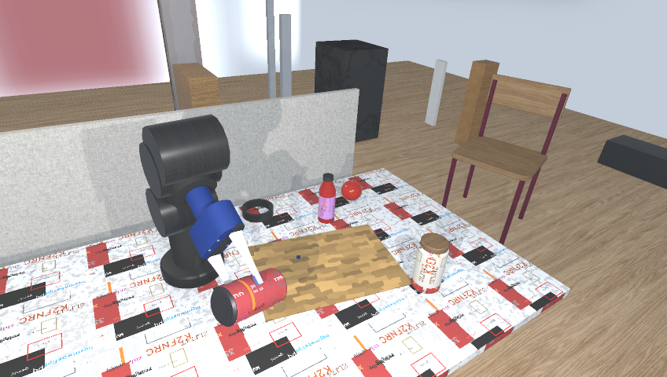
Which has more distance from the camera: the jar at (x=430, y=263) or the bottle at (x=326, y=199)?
The bottle.
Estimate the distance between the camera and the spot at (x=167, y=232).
Approx. 78.0 centimetres.
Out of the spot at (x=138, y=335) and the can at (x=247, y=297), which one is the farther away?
The spot at (x=138, y=335).
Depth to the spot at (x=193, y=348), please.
Approx. 73.6 centimetres.
